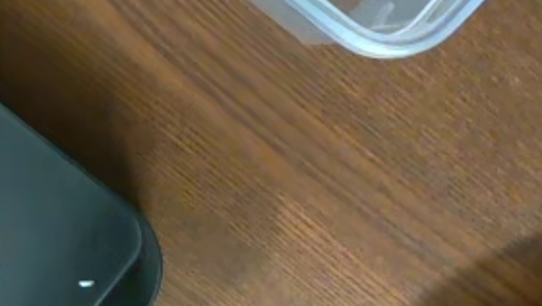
[INFO] depth of the point at [504, 277]: 10 in
[INFO] camera depth of the point at [186, 153]: 10 in
[INFO] the point at [0, 171] distance from lens: 9 in
[INFO] the point at [101, 31] distance to camera: 9 in
